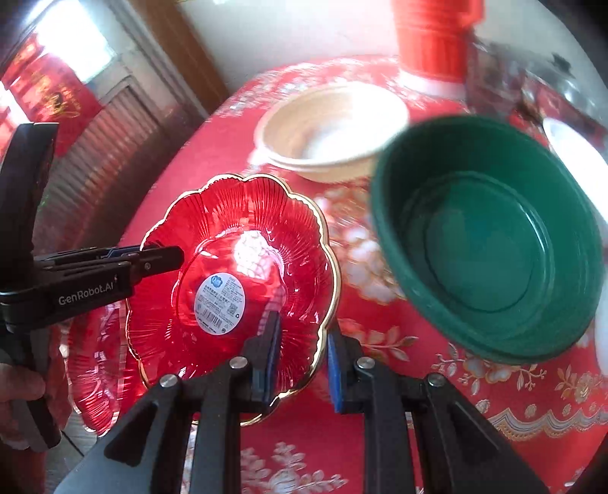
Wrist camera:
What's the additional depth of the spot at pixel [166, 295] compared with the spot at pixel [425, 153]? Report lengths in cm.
2.3cm
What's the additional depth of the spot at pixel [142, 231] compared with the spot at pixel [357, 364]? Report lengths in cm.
22.8cm
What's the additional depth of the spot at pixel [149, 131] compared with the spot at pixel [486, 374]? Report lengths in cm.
35.9cm
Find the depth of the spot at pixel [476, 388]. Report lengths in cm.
10.4cm
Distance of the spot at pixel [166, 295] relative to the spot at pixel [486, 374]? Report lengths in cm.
24.8cm
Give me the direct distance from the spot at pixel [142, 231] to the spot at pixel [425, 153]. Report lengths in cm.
38.1cm
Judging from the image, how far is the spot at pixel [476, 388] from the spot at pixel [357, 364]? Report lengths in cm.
11.0cm
